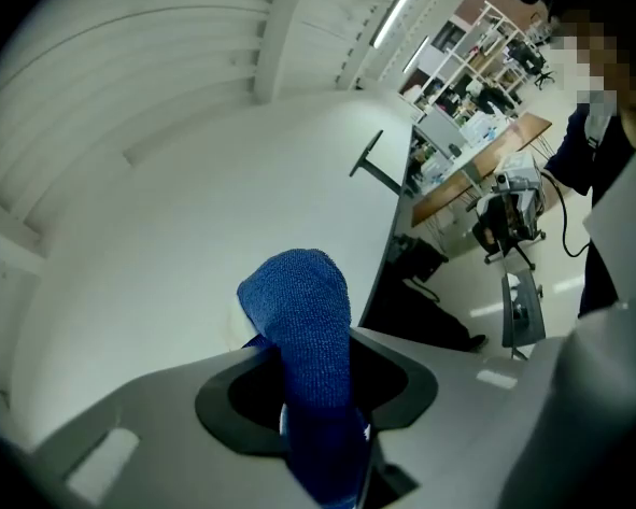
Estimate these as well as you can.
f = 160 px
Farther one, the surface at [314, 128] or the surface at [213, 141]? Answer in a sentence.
Measured from the camera, the farther of the surface at [314, 128] and the surface at [213, 141] is the surface at [314, 128].
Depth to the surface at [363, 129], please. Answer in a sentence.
Relative to the camera, the surface at [363, 129] sits at a depth of 130.3 centimetres.
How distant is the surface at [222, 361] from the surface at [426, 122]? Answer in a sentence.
Going straight from the surface at [426, 122] to the surface at [222, 361] covers 338.9 centimetres.
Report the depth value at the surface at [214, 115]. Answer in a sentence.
Looking through the camera, the surface at [214, 115] is about 76.5 centimetres away.
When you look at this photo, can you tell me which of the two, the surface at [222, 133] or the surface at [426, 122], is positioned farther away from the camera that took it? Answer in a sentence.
Depth comparison of the surface at [222, 133] and the surface at [426, 122]: the farther is the surface at [426, 122].
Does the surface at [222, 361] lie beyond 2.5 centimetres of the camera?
Yes
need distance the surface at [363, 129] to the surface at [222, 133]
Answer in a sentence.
Measured point to point, the surface at [363, 129] and the surface at [222, 133] are 125.0 centimetres apart.
